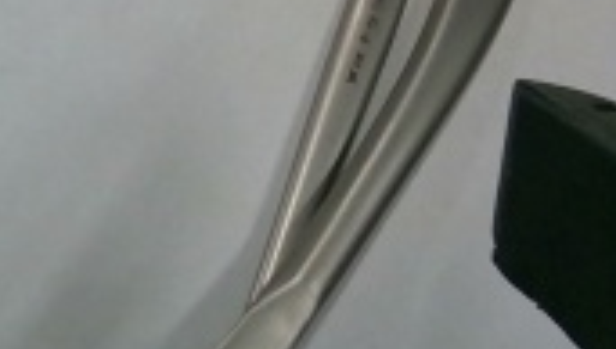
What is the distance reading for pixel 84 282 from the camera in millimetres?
158

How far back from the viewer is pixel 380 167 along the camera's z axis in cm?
18.1

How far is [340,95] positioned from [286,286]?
0.147 feet

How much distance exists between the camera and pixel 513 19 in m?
0.202

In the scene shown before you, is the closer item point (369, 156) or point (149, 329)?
point (149, 329)

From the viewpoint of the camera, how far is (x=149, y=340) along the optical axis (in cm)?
16.0

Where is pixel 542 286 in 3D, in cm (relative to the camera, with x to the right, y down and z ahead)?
(2.6, 1.2, 9.9)

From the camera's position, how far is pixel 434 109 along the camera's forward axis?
188 millimetres

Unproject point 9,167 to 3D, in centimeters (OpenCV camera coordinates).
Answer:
(-6.3, -0.1, 15.9)

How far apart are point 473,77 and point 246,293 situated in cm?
7.6

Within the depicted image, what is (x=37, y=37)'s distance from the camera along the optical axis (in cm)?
16.7

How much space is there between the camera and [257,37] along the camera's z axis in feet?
0.596

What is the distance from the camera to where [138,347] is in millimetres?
159

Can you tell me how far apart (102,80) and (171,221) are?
0.035 m

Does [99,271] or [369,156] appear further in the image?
[369,156]

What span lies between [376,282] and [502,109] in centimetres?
5.3

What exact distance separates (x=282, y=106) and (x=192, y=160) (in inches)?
0.97

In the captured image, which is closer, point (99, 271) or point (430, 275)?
point (99, 271)

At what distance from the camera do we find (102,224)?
16.2 cm

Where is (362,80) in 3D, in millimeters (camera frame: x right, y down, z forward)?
(12, -22, 185)

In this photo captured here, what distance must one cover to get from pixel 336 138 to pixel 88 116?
0.056 meters
